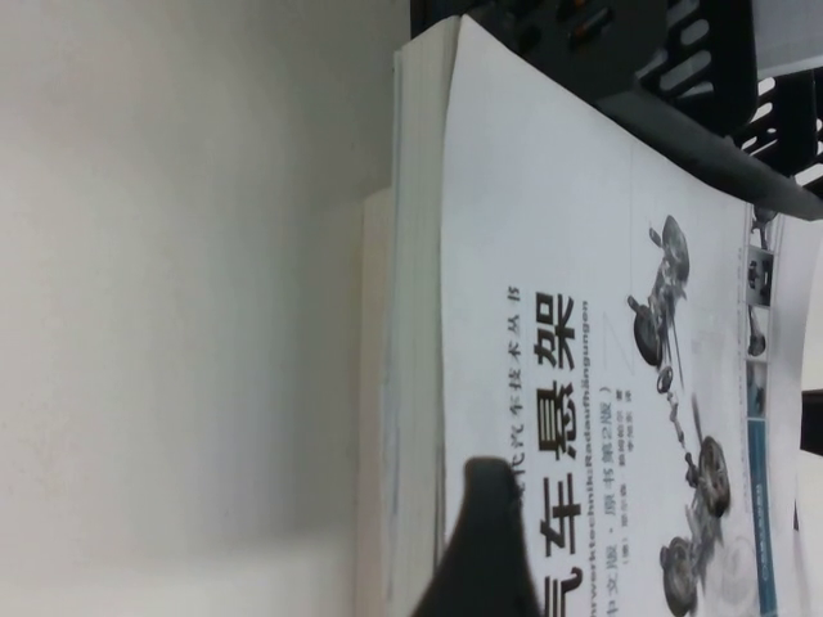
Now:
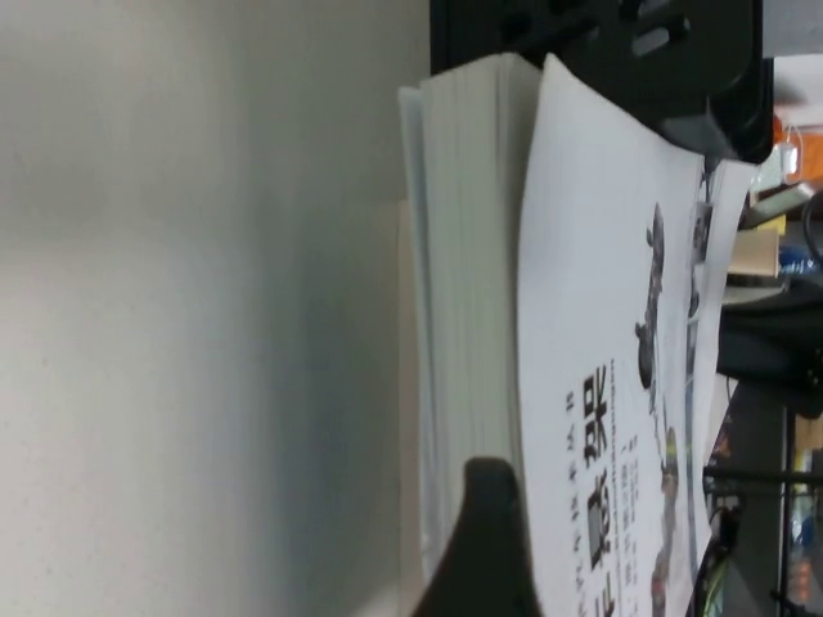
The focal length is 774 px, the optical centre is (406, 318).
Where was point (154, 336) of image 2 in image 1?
[18, 244]
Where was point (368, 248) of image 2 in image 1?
[283, 226]
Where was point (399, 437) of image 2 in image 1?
[317, 404]
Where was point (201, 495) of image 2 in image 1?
[55, 386]
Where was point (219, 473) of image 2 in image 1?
[78, 374]
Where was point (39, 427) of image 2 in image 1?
out of view
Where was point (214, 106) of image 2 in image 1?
[103, 81]
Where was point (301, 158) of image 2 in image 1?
[202, 137]
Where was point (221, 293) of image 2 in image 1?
[97, 227]
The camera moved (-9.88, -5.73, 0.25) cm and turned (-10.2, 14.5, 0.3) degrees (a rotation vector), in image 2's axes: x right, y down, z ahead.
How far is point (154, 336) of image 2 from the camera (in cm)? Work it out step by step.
Same point in image 1: (18, 244)
Lens distortion: small
With the camera's turn undone = (18, 244) rotated by (10.2, -14.5, -0.3) degrees = (-294, 75)
Shift in x = -294 − 154 = -448 px
Pixels from centre = -294 − 406 = -700 px
Depth = (focal length × move right − pixels from centre × move ahead) ÷ shift = (774 × (-9.88) − (-700) × 0.25) ÷ (-448) = (-7647.12 − (-175)) ÷ (-448) = -7472.12 ÷ (-448) = 16.7 cm
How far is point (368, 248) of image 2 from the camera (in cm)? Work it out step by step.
Same point in image 1: (283, 226)
Lens distortion: small
With the camera's turn undone = (283, 226) rotated by (10.2, -14.5, -0.3) degrees = (58, 69)
Shift in x = 58 − 368 = -310 px
Pixels from centre = 58 − 406 = -348 px
Depth = (focal length × move right − pixels from centre × move ahead) ÷ shift = (774 × (-9.88) − (-348) × 0.25) ÷ (-310) = (-7647.12 − (-87)) ÷ (-310) = -7560.12 ÷ (-310) = 24.4 cm
